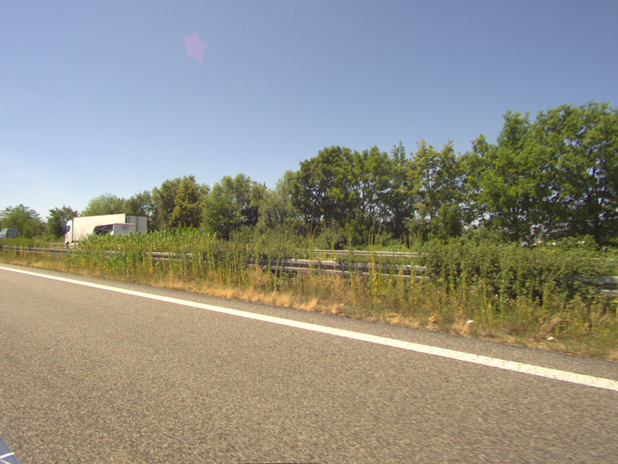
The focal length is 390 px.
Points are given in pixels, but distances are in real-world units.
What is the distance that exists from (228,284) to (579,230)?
24885 mm

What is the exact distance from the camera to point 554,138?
26.1m

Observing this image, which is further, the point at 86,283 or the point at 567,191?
the point at 567,191

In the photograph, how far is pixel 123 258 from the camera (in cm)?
1323

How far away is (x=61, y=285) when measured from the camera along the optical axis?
10948 millimetres

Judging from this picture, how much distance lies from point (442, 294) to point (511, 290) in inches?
44.2

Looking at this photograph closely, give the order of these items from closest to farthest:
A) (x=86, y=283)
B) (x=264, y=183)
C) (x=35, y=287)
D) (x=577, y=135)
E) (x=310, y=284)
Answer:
(x=310, y=284)
(x=35, y=287)
(x=86, y=283)
(x=577, y=135)
(x=264, y=183)

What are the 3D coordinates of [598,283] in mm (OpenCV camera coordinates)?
(4248, 738, 6021)

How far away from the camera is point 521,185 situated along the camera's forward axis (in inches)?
1029

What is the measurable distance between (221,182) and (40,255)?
29326mm

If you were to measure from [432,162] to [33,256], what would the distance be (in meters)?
29.3

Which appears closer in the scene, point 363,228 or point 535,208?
point 535,208

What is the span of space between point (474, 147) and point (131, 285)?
28649 mm

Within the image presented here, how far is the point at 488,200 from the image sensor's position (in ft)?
93.9

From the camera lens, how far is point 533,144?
26.9 metres

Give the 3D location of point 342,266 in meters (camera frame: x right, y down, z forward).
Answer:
(0.72, 0.74, 8.66)

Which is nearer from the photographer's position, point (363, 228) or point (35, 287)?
point (35, 287)

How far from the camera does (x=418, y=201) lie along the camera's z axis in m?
36.5

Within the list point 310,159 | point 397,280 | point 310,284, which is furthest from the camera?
point 310,159

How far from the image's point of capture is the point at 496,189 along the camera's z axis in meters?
27.8

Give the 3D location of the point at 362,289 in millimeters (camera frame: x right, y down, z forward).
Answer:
(1081, 1147, 8082)

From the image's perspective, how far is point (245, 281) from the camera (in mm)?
9655

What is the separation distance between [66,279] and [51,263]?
18.3 feet
